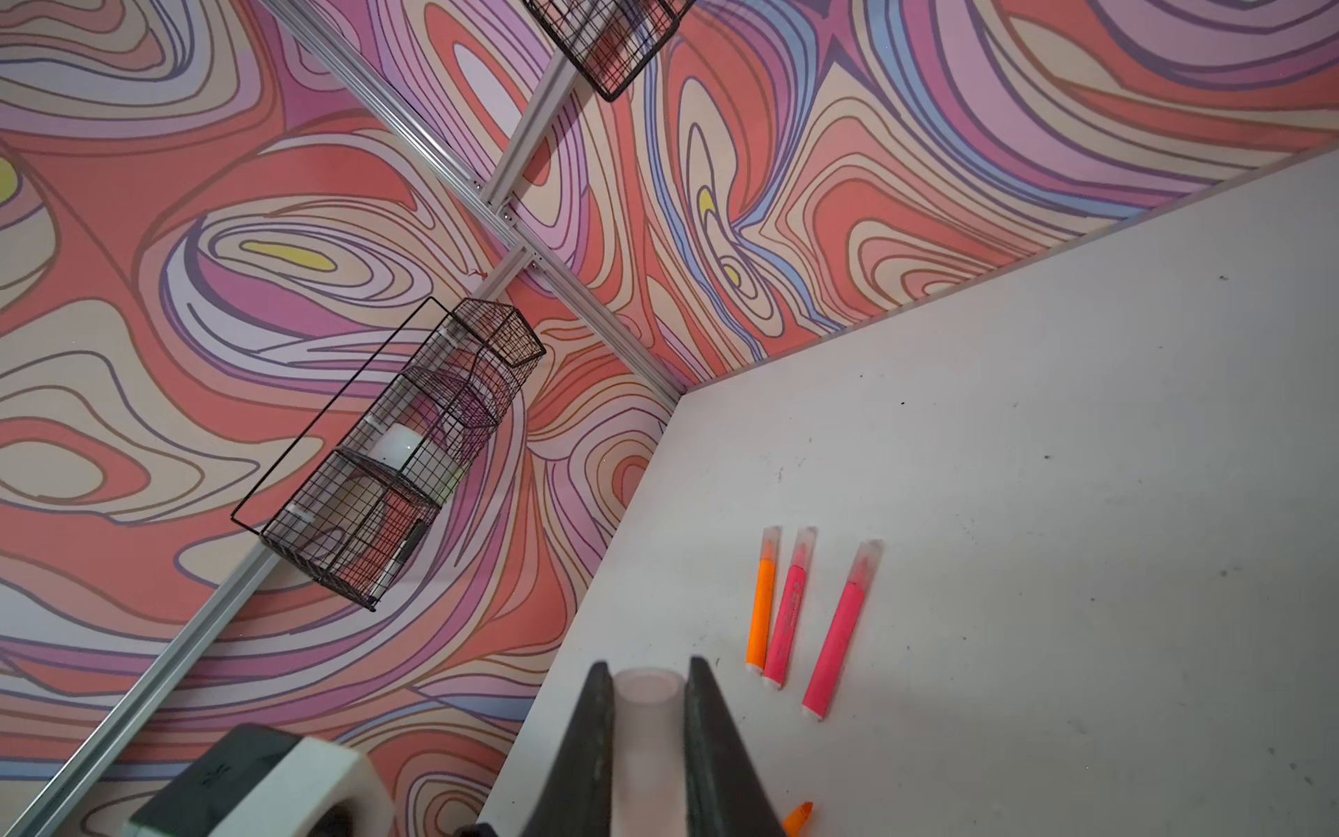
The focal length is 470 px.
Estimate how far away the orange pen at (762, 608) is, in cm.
43.5
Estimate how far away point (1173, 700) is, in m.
0.230
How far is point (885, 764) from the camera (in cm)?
29.9
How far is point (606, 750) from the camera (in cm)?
6.7
